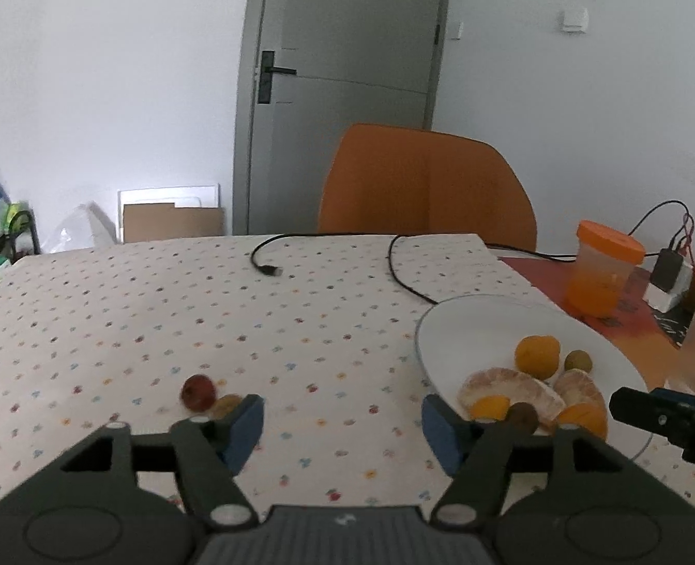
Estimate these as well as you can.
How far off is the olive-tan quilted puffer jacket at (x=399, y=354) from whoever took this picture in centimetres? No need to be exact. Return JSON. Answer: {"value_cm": null}
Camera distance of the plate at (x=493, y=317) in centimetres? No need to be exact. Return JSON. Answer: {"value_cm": 34}
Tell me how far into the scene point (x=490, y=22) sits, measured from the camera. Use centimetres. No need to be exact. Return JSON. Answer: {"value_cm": 117}
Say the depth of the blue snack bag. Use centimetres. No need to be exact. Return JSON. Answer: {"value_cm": null}
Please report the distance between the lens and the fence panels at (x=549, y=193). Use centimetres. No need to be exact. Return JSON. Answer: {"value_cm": null}
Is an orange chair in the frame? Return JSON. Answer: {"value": true}
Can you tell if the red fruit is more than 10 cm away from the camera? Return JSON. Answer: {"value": true}
